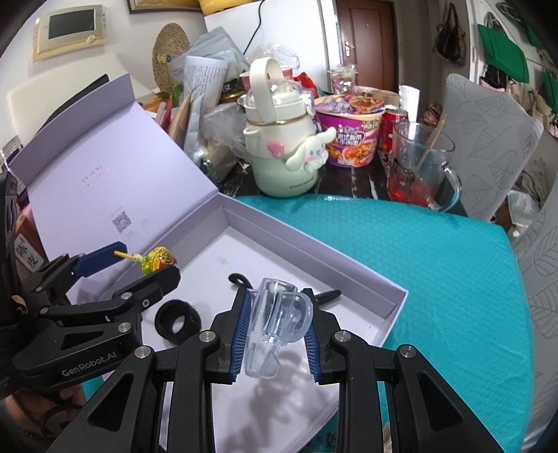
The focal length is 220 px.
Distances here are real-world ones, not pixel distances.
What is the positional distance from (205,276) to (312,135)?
21.5 centimetres

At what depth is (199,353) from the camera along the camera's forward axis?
64 millimetres

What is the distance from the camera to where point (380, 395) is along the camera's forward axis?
123 mm

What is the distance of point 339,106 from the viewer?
1.026 feet

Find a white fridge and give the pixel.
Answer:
(279,27)

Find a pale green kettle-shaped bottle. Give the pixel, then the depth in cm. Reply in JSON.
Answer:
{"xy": [279, 151], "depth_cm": 24.7}

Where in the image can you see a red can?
(392, 129)

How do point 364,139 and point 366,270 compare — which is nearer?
point 366,270

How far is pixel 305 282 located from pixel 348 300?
0.046 metres

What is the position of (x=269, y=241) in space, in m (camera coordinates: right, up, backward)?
(-0.010, -0.016, -0.230)

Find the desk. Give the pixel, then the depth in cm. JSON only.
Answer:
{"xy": [439, 264], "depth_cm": 19.0}

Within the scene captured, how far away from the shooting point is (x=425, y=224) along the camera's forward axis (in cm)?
22.3

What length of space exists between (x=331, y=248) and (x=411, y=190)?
6.48 inches

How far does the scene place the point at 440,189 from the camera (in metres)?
0.226

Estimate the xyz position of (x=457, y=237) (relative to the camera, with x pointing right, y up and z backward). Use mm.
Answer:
(219, -10, -201)

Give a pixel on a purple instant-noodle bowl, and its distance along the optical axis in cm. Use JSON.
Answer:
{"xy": [350, 136], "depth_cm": 31.2}

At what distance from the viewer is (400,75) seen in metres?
2.394

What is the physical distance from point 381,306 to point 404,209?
0.142m

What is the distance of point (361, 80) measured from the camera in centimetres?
283.3

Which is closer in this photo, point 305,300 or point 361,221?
point 305,300

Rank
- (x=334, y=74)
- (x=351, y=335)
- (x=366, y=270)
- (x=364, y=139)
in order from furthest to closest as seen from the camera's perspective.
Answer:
(x=334, y=74), (x=364, y=139), (x=366, y=270), (x=351, y=335)

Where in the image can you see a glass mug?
(417, 169)

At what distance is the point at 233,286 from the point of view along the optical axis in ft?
0.718
